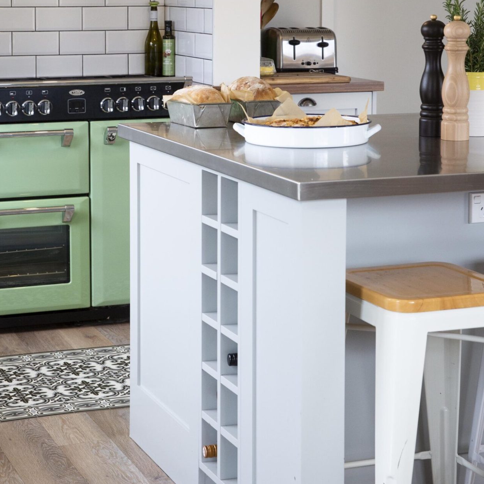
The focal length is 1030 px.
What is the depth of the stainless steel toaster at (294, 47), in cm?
467.2
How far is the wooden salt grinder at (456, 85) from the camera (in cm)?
266.6
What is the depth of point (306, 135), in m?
2.471
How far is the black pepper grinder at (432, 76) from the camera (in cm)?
279.7
